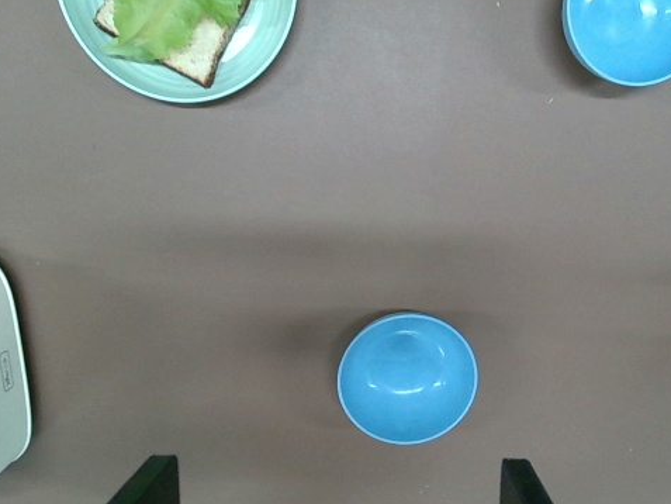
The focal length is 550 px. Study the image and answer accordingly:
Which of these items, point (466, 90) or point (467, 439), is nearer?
point (466, 90)

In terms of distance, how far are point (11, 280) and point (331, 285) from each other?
0.307 meters

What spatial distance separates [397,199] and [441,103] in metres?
0.097

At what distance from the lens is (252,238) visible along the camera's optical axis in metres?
0.534

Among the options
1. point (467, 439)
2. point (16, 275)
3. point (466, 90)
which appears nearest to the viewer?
point (466, 90)

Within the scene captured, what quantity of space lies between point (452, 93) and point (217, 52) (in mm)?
212

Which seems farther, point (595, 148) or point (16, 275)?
point (16, 275)

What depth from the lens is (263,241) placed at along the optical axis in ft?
1.755

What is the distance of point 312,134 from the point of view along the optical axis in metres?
0.511

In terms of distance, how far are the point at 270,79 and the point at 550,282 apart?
13.26 inches

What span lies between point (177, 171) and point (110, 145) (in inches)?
2.50

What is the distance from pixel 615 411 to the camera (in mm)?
574

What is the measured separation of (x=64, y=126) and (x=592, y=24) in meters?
0.488

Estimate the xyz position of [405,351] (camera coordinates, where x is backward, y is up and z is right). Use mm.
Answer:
(-551, -101, 72)

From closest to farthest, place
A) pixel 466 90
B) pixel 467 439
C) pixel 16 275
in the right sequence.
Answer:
pixel 466 90 → pixel 16 275 → pixel 467 439

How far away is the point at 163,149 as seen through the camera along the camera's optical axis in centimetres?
51.6

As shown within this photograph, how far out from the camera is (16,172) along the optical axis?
522 millimetres

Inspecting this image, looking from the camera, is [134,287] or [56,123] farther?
[134,287]

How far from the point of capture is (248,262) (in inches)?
21.26

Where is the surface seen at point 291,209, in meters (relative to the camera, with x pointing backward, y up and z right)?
(-0.527, 0.041, -0.040)

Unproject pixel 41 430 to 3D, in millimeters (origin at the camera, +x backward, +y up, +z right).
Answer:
(-584, -186, -304)

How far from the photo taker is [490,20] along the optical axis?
1.593ft

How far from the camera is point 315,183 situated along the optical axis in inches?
20.53
